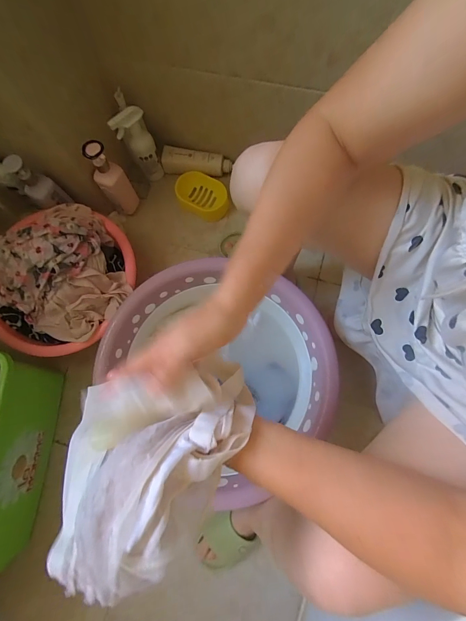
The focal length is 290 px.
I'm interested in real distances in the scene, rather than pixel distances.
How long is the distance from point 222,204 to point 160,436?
2.570 ft

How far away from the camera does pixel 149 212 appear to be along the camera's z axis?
3.030 ft

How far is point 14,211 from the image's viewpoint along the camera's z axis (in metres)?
0.823

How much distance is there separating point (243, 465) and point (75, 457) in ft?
0.558

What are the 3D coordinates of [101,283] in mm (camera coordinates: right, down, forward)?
(-318, -66, 692)

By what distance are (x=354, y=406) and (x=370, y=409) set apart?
0.039 m

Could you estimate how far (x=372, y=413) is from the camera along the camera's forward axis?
73.5cm

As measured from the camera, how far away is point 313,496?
0.247 m

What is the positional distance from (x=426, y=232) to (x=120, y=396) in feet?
1.332

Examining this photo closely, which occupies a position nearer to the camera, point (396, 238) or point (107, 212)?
point (396, 238)

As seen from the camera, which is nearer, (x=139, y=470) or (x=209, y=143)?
(x=139, y=470)

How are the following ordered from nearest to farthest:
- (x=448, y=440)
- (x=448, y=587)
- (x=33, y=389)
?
1. (x=448, y=587)
2. (x=448, y=440)
3. (x=33, y=389)

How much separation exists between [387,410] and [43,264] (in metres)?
0.787

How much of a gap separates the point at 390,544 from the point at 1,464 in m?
0.699

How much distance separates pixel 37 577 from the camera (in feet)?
2.235

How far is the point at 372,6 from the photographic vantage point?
1.519 ft

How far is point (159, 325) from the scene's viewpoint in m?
0.723

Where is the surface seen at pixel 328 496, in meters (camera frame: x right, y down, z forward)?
(0.081, 0.159, 0.245)

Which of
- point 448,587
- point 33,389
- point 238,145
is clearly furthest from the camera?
point 238,145

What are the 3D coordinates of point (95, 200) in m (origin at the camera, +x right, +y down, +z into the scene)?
(-0.432, -0.344, 0.900)

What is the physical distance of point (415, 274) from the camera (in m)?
0.412

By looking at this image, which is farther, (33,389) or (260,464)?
(33,389)

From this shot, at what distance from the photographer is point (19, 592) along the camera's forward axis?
675mm
